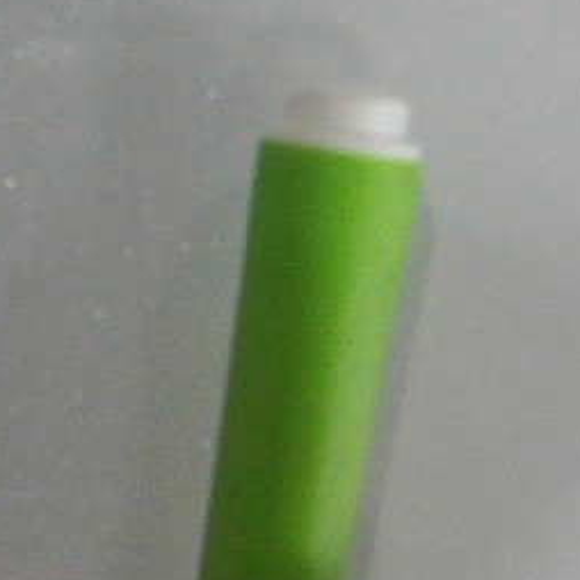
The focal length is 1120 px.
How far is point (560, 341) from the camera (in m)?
0.121
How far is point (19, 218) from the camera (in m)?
0.117
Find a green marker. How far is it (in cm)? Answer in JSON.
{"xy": [336, 176], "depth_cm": 9.9}
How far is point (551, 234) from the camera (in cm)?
11.8
